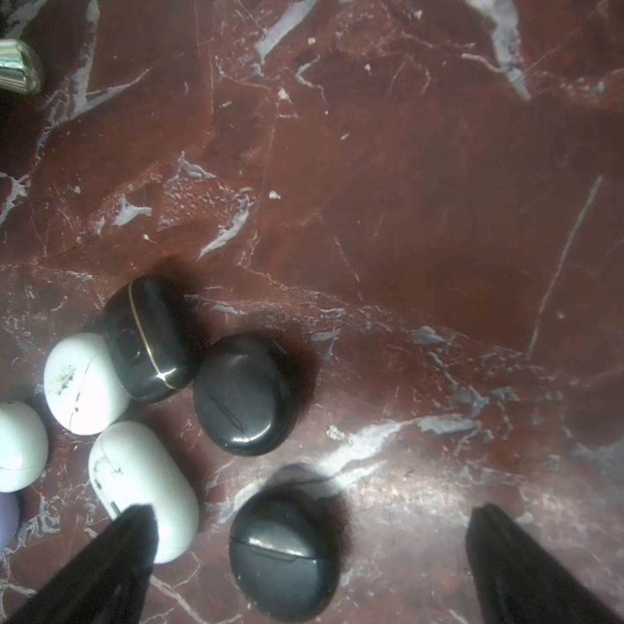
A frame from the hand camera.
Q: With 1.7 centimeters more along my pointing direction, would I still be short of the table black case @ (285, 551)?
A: Yes.
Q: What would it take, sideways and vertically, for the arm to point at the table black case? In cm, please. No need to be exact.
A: 1 centimeter to the left / 5 centimeters down.
